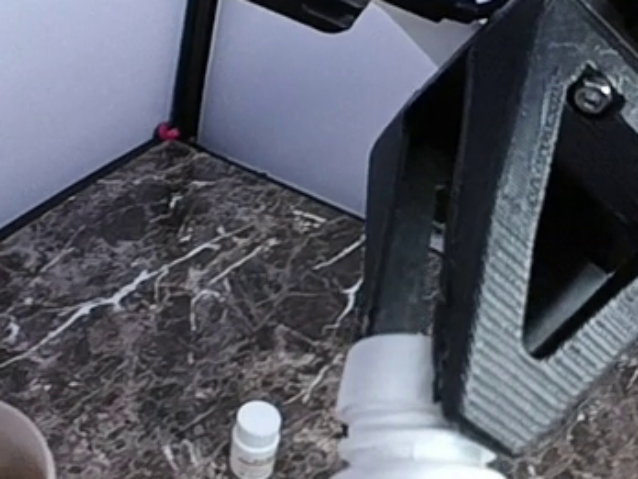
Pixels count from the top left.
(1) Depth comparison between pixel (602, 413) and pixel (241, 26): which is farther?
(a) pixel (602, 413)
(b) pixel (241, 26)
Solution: (b)
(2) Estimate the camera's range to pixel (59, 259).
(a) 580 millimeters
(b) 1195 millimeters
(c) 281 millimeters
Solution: (a)
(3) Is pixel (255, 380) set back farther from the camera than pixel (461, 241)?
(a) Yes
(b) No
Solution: (a)
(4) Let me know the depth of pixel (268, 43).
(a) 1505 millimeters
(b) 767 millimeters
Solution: (b)
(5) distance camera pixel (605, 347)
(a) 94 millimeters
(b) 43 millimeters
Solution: (a)
